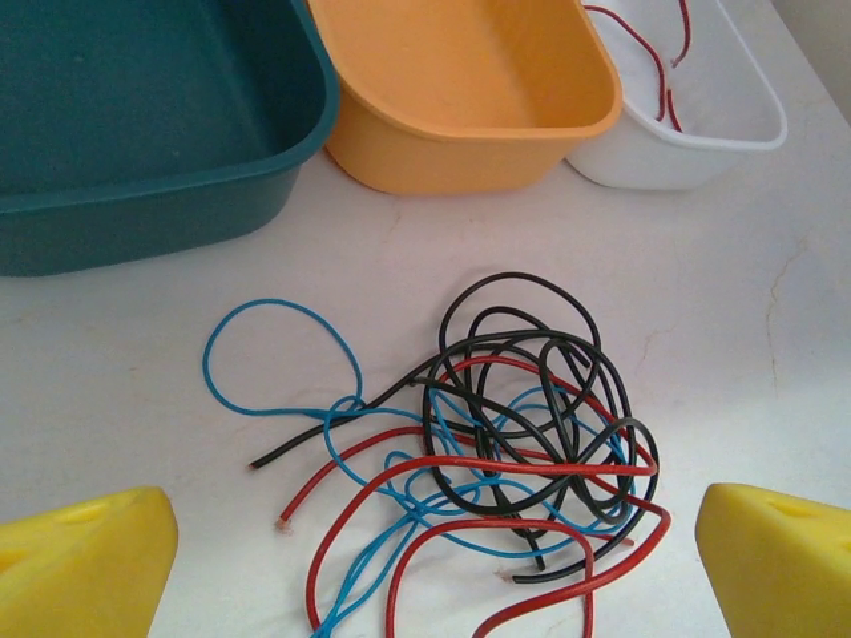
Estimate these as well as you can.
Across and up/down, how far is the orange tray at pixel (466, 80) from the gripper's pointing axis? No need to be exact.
Right 0.02 m, up 0.06 m
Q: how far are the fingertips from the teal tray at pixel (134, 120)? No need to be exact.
0.23 m
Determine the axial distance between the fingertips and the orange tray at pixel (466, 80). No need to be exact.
0.30 m
